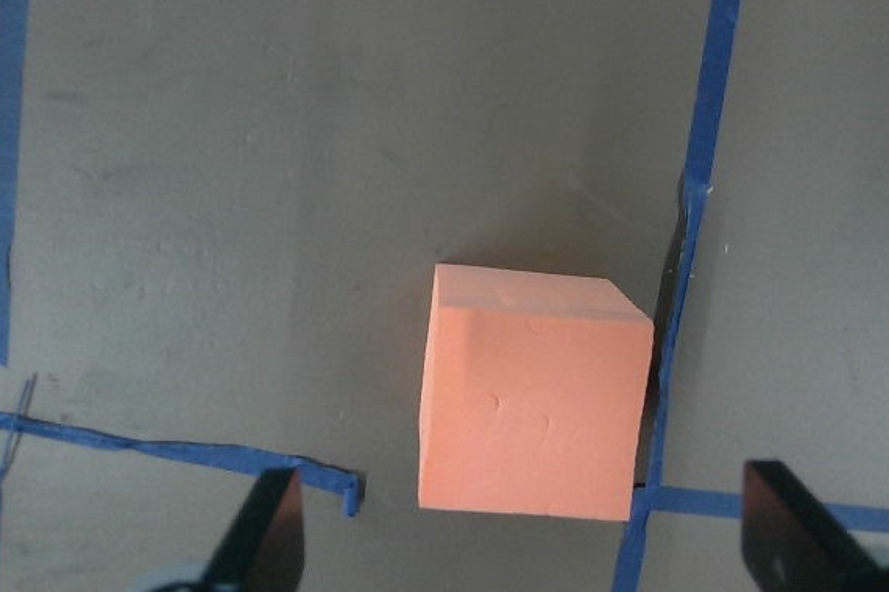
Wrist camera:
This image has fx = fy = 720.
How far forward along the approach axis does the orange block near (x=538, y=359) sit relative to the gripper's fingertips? approximately 1.6 in
